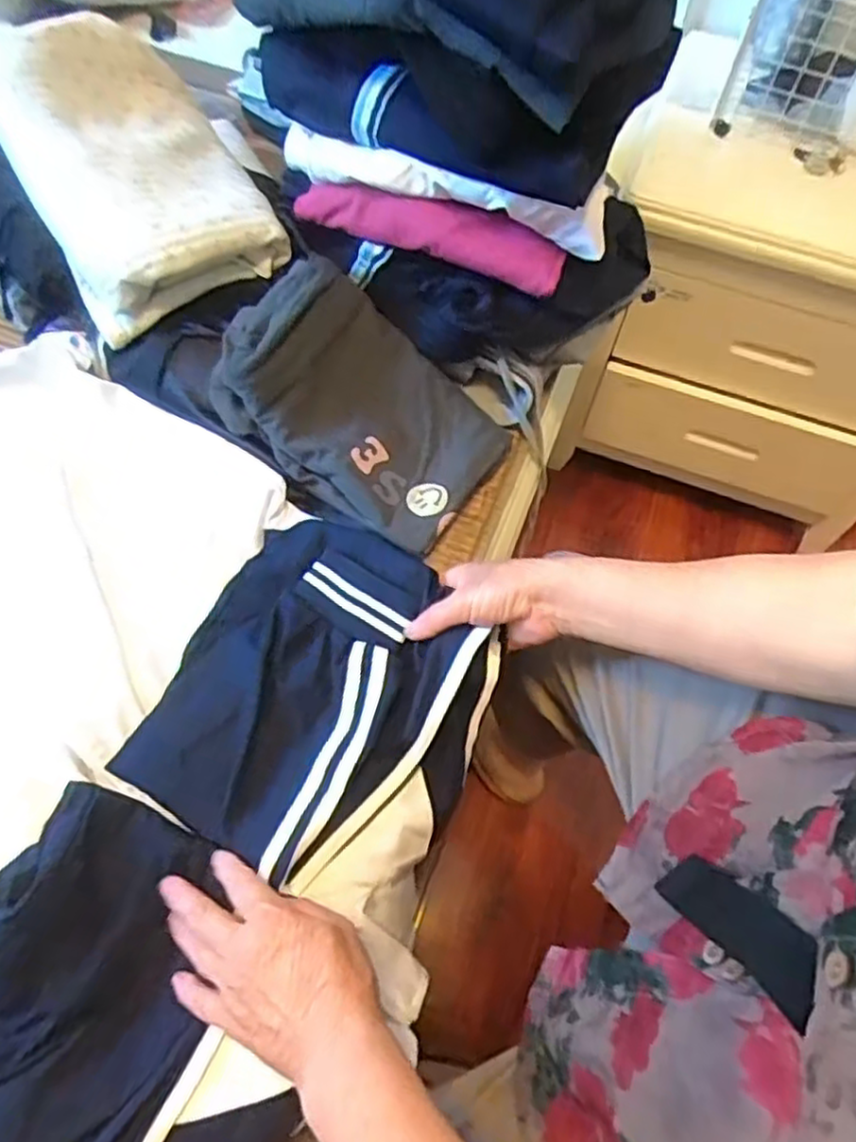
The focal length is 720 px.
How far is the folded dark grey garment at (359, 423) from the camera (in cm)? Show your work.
Opposite edges: (237, 312), (467, 502)
Actual size ≈ 26.6 cm
Size in pixels = sqrt((467 - 237)^2 + (502 - 312)^2) = 298 px
Depth = focal length * actual size / size in pixels = 720 * 26.6 / 298 = 64.3 cm
